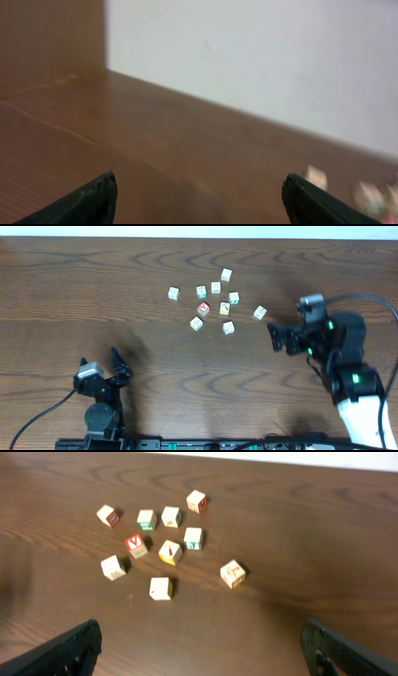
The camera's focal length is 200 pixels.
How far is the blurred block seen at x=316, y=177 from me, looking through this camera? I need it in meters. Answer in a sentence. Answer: The blurred block seen at x=316, y=177 sits about 0.359 m away.
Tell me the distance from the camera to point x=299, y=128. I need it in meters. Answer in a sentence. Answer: I'd estimate 0.593 m.
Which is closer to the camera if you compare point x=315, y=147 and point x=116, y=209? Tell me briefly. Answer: Point x=116, y=209.
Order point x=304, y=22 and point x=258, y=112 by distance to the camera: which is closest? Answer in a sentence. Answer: That's point x=304, y=22.
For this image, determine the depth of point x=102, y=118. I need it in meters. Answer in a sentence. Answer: That's 0.456 m.
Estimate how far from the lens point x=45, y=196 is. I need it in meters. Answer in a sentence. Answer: I'd estimate 0.268 m.
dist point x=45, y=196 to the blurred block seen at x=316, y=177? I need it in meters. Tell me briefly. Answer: Roughly 0.427 m in a straight line.
